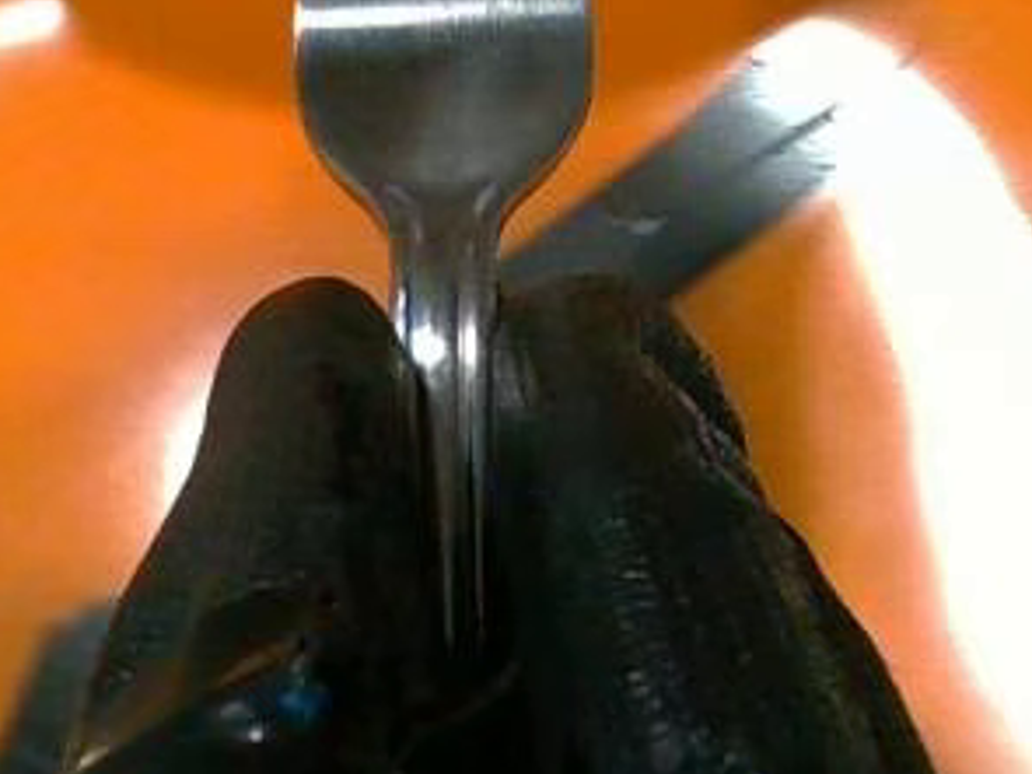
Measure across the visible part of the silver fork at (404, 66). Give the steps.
Actual size ≈ 2.3 cm
Opposite edges: (298, 73), (588, 55)
Size in the image = √((588 − 298)² + (73 − 55)²) = 291 px
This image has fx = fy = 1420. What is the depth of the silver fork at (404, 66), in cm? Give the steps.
Distance from the camera = focal length × actual size / size in the image = 1420 × 2.3 / 291 = 11.2 cm
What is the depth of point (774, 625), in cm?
6.3
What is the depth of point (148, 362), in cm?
16.3
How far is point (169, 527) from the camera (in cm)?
7.4
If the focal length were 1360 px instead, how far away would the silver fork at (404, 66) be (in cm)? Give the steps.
Distance from the camera = focal length × actual size / size in the image = 1360 × 2.3 / 291 = 10.7 cm
